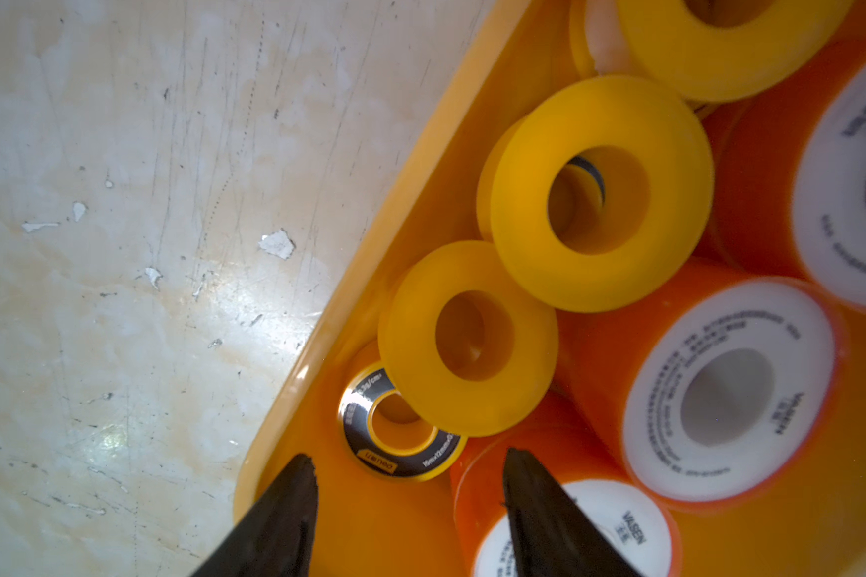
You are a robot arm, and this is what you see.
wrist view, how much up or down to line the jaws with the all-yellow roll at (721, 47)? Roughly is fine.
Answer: 10 cm up.
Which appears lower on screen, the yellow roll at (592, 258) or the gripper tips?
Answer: The gripper tips.
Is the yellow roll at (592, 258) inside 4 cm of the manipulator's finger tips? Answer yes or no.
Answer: No.
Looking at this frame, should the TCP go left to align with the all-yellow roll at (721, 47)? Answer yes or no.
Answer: No.
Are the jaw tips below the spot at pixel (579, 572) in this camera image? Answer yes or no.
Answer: No.
